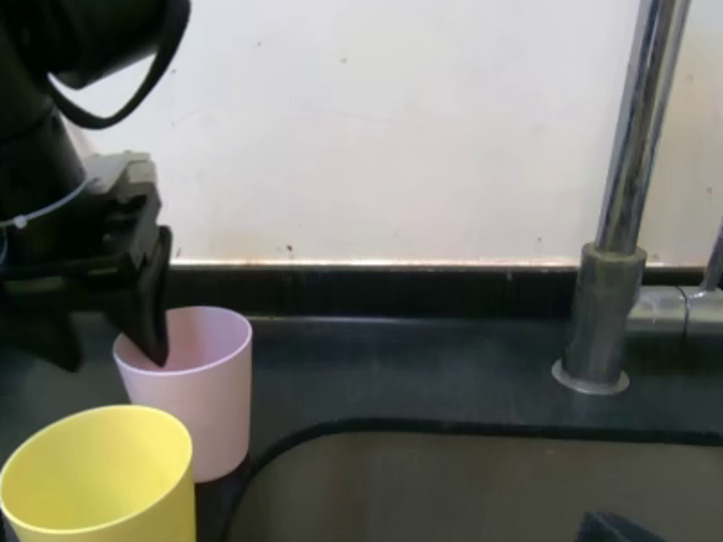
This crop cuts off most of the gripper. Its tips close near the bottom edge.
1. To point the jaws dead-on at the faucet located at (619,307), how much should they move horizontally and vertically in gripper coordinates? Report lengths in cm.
20.1 right; 8.7 down
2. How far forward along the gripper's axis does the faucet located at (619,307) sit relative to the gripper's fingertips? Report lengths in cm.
25.9
